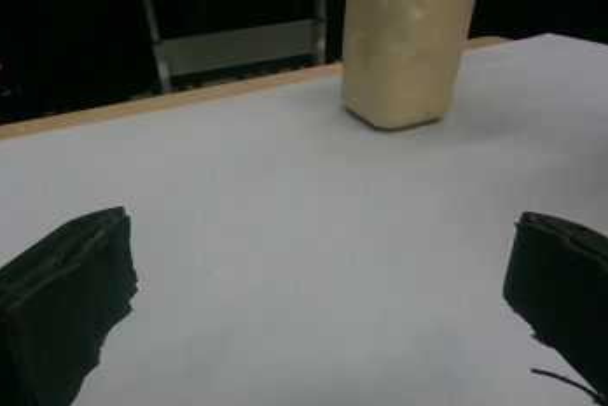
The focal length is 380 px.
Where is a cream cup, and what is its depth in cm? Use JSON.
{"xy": [404, 56], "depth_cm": 29.4}
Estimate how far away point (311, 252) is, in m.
0.221
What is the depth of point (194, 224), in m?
0.245
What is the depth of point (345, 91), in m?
0.361
